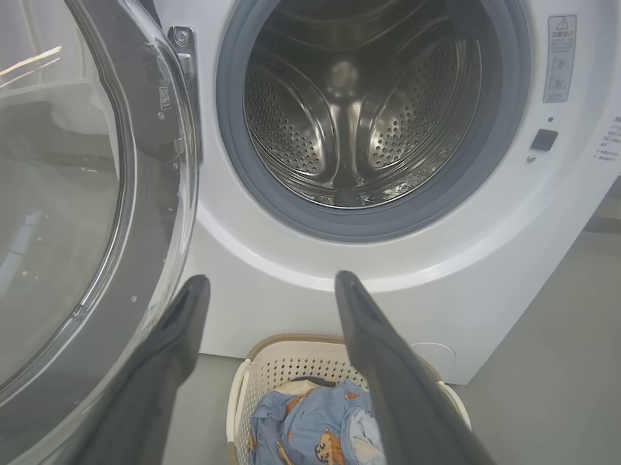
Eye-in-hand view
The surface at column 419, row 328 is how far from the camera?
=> About 0.511 meters.
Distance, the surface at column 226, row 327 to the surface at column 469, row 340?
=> About 0.385 meters.
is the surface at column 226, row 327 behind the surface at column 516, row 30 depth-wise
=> Yes.
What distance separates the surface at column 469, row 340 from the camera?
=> About 0.524 meters.
